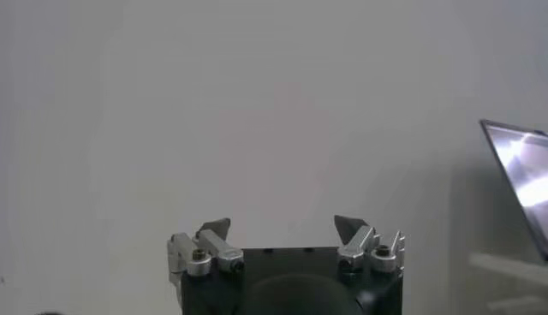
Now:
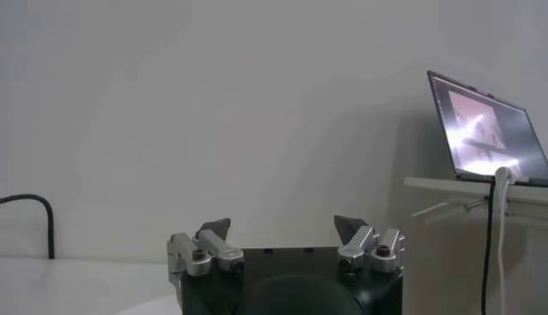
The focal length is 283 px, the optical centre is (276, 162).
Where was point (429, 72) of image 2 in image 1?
[482, 121]
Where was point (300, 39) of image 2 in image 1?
[327, 101]
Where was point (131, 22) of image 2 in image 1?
[149, 107]
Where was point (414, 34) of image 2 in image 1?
[457, 77]
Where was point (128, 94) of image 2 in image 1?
[148, 182]
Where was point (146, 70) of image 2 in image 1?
[166, 154]
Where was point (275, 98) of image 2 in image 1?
[305, 168]
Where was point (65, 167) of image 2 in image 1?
[85, 266]
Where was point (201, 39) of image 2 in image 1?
[221, 115]
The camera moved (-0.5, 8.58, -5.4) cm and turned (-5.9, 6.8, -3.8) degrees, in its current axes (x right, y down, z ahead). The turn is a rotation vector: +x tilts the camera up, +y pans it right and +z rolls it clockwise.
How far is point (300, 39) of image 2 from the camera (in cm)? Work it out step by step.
Same point in image 1: (327, 101)
Lens distortion: small
With the camera's turn undone = (327, 101) rotated by (5.9, -6.8, 3.8) degrees = (299, 73)
Shift in y = 73 - 39 = 34 px
Pixels from centre = 73 - 162 = -89 px
Depth = (focal length * move down - pixels from centre * move ahead) / shift = (283 * 8.58 - (-89) * (-5.4)) / 34 = (2428.14 - 480.6) / 34 = 1947.54 / 34 = 57.3 cm
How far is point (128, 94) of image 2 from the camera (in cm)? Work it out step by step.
Same point in image 1: (148, 182)
Lens distortion: small
With the camera's turn undone = (148, 182) rotated by (5.9, -6.8, 3.8) degrees = (105, 143)
Shift in y = 143 - 94 = 49 px
Pixels from centre = 143 - 162 = -19 px
Depth = (focal length * move down - pixels from centre * move ahead) / shift = (283 * 8.58 - (-19) * (-5.4)) / 49 = (2428.14 - 102.6) / 49 = 2325.54 / 49 = 47.5 cm
